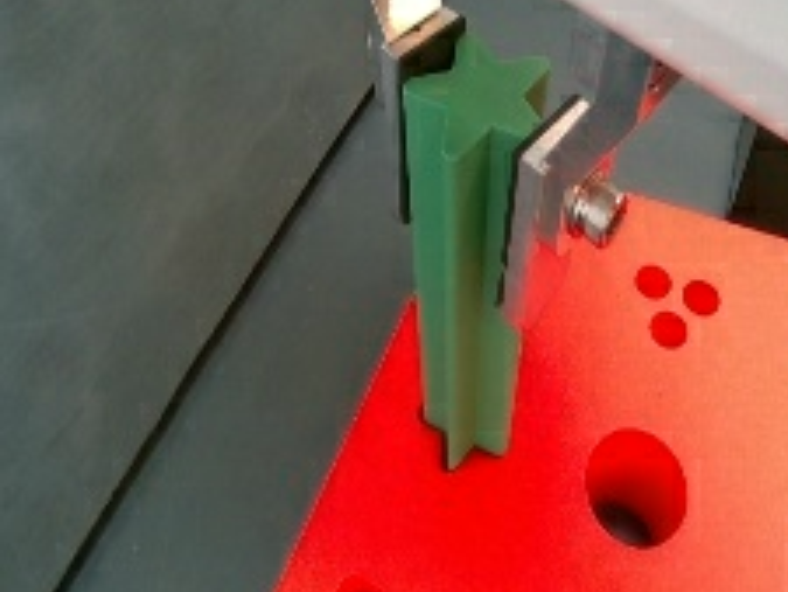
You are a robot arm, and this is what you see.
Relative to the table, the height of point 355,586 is 4.3 cm.
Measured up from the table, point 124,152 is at 7.5 cm.
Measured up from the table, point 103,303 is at 4.9 cm.
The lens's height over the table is 23.5 cm.
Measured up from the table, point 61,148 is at 9.1 cm.
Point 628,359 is 4.7 cm above the table.
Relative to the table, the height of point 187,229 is 3.9 cm.
